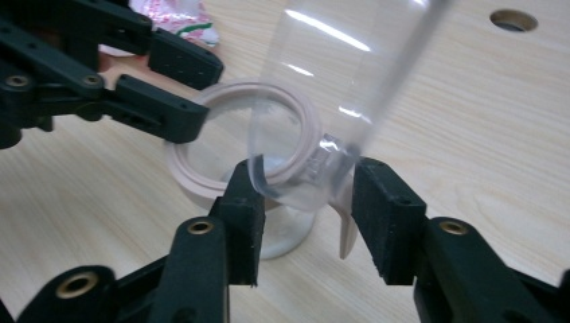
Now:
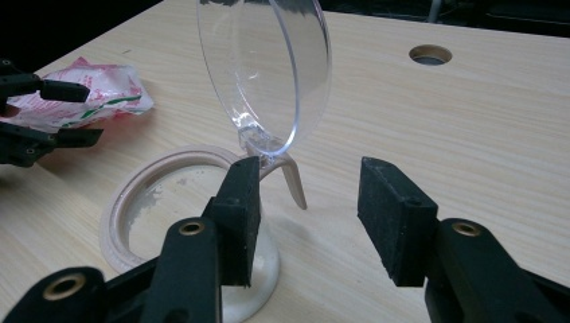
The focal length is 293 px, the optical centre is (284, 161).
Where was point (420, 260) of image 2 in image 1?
on the gripper
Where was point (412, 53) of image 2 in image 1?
[492, 17]
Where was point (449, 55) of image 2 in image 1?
[534, 23]
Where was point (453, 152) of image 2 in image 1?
[536, 122]
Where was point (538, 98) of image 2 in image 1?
out of view
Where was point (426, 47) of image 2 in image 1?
[508, 12]
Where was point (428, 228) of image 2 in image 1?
on the gripper
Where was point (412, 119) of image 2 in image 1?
[492, 84]
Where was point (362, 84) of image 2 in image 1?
[438, 43]
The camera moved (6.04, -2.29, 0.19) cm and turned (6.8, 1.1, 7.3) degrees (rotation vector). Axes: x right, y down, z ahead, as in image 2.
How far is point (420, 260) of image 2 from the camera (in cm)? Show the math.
Same point in image 1: it moves with the camera, so can't triangulate
Estimated depth: about 7.4 cm
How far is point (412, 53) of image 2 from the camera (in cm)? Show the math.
Same point in image 1: (492, 17)
Lens distortion: small
Corrected for the turn = (492, 17) rotated by (-6.8, -1.1, -7.3) degrees = (457, 37)
Disparity in x = 457 - 412 = 45 px
Pixels from centre = 457 - 284 = 173 px
Depth = (focal length * move right - pixels from centre * move ahead) / disparity = (293 * 6.04 - 173 * 0.19) / 45 = (1769.72 - 32.87) / 45 = 1736.85 / 45 = 38.6 cm
